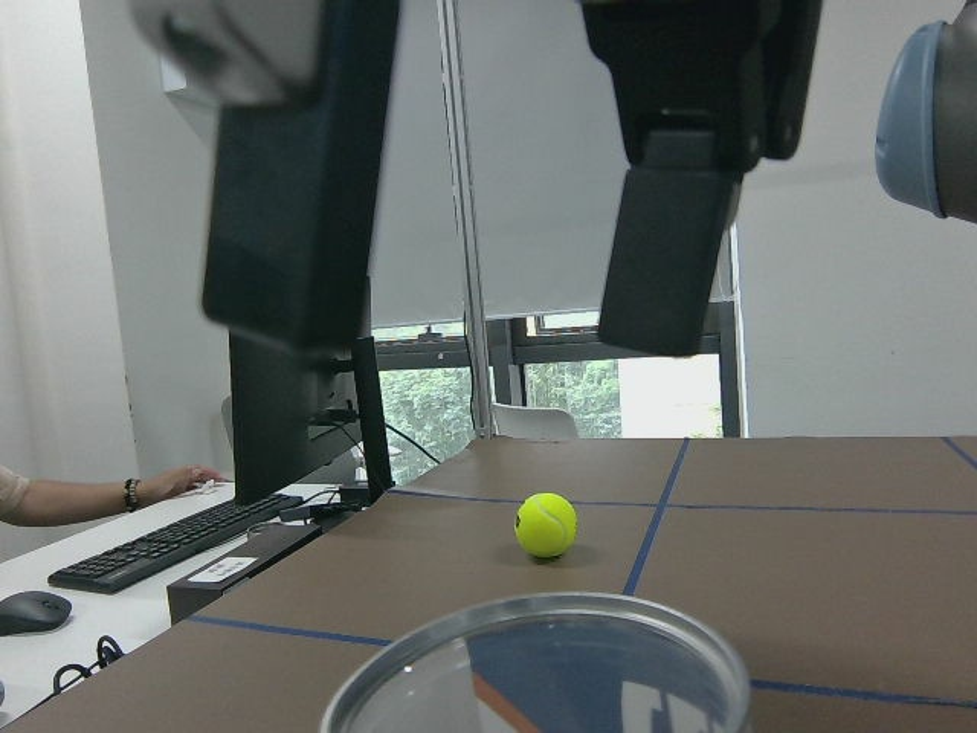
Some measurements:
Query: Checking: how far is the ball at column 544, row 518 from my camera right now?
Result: Around 0.739 m.
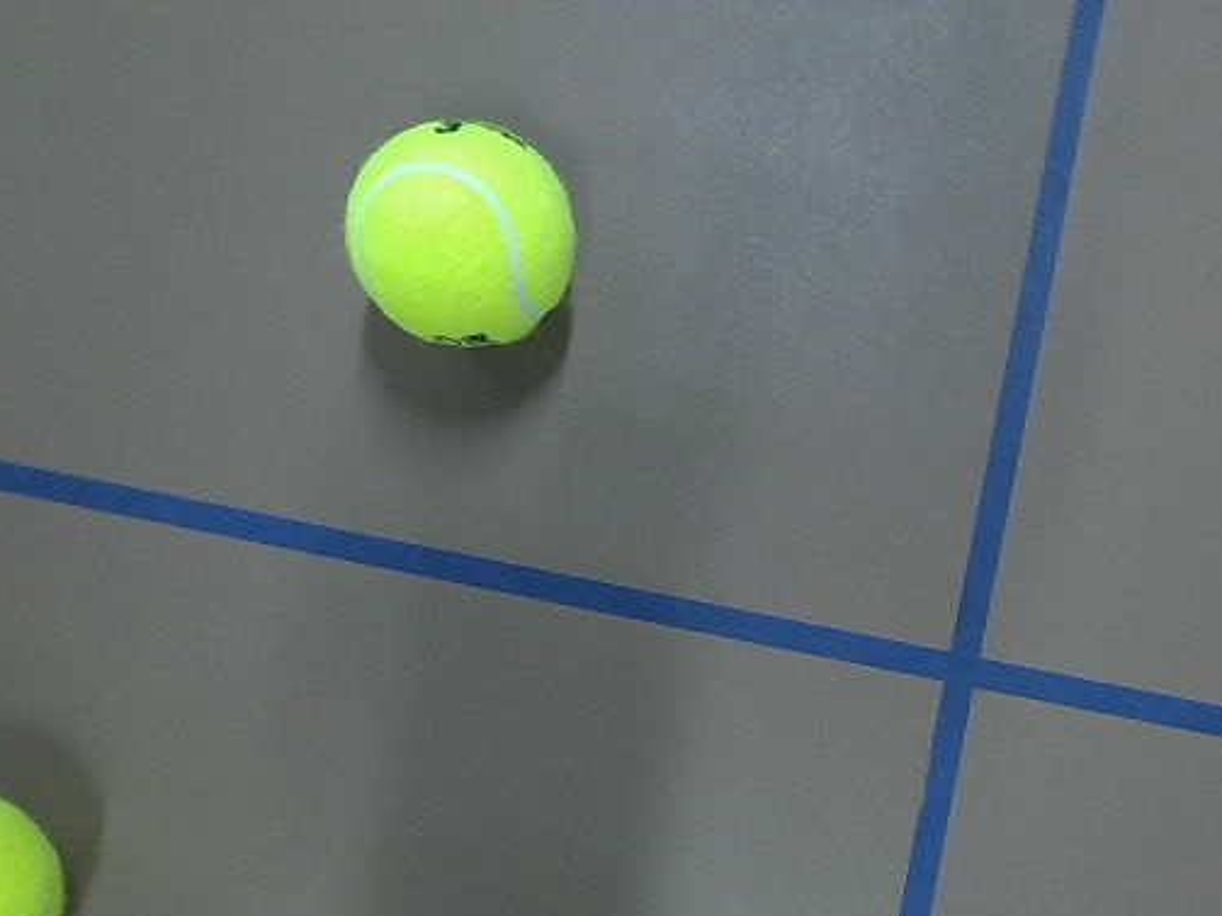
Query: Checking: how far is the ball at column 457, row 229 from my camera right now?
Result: Around 0.320 m.
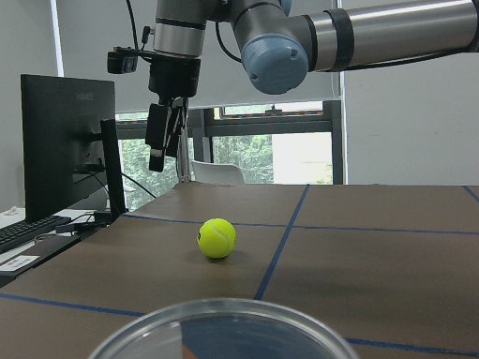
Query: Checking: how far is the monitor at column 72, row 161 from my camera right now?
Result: Around 1.085 m.
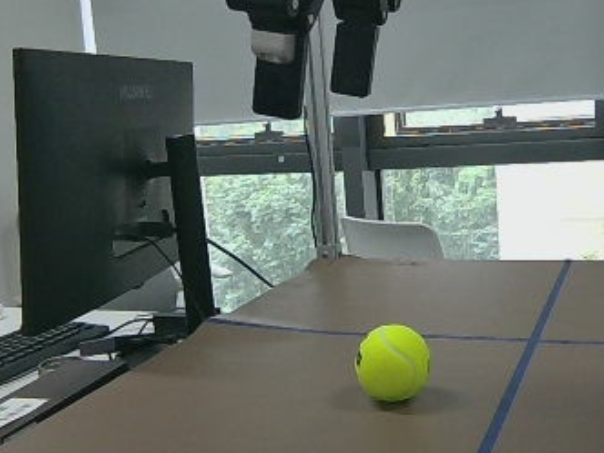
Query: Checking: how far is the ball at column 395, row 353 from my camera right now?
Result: Around 0.735 m.
